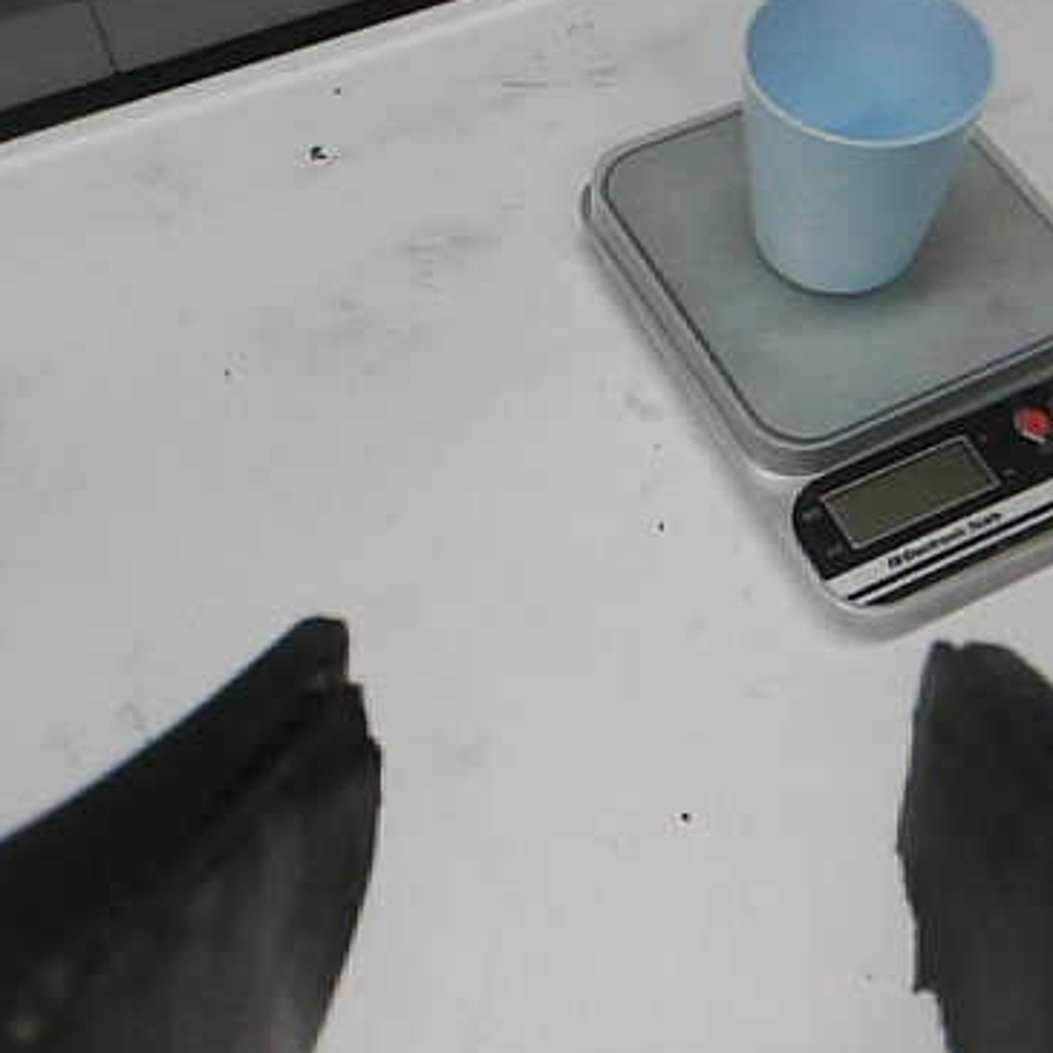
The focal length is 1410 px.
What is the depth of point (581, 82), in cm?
58.4
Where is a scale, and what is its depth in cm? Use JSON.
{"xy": [941, 431], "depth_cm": 45.8}
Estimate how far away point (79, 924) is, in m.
0.072
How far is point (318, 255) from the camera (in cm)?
52.7
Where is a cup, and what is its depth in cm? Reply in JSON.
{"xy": [872, 70], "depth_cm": 46.0}
